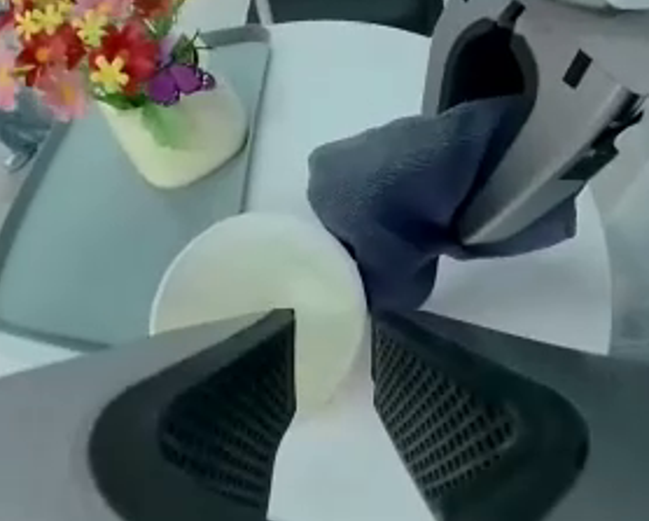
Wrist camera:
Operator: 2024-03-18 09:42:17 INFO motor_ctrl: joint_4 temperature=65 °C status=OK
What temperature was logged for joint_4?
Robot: The logged temperature for joint_4 was 65 °C.
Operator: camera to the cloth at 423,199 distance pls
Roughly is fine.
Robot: Close to 13 centimetres.
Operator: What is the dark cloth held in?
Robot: The upper-right gripper
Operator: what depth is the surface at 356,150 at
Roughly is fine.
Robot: About 13 centimetres from the camera.
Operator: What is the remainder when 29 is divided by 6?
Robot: The remainder is 5, since 6 times 4 is 24.
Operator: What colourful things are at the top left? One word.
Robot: Flowers
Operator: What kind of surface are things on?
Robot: A white tabletop
